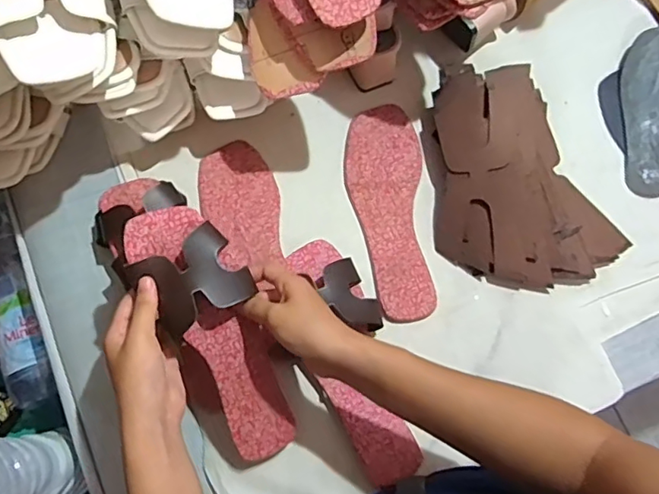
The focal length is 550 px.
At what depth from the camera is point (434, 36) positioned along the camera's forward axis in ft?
2.175

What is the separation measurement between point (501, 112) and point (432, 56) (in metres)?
0.122

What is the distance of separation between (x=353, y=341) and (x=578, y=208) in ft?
1.061

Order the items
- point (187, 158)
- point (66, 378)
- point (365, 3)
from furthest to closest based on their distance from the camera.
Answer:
1. point (187, 158)
2. point (66, 378)
3. point (365, 3)

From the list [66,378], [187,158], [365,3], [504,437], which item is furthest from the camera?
[187,158]

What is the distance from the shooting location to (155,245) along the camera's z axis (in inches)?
17.92

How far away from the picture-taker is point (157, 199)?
21.32 inches

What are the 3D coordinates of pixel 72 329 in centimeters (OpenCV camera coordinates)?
(-26.2, 8.4, 55.3)

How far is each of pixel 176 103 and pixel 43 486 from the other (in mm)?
387

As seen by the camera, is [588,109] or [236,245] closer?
[236,245]

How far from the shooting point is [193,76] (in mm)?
568

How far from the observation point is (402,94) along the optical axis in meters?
0.657

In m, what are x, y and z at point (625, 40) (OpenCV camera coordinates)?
(0.356, -0.249, 0.686)

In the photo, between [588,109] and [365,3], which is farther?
[588,109]

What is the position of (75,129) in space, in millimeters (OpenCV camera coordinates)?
(-282, -130, 601)

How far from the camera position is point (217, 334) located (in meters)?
0.480

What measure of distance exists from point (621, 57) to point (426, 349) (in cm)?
42.9

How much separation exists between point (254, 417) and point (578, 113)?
19.41 inches

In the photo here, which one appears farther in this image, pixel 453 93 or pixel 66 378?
pixel 453 93

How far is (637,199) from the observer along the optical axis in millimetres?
629

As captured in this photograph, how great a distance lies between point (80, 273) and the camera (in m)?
0.565

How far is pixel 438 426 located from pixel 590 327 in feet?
0.850

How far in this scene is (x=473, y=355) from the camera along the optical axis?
575 mm
